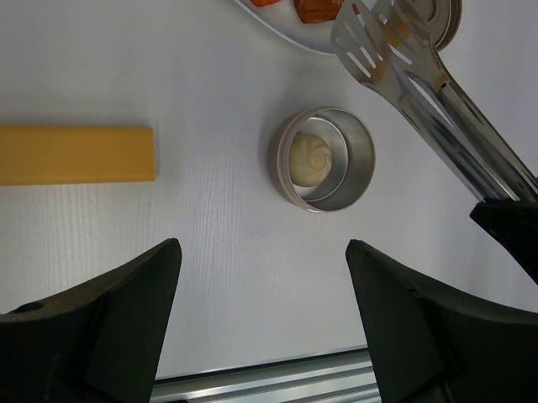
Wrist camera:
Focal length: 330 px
If the frame stays fixed, which way must the picture move to put the yellow bar in the centre, right or left?

Right

Does moving the yellow bar to the image centre require increasing its x-coordinate?

Yes

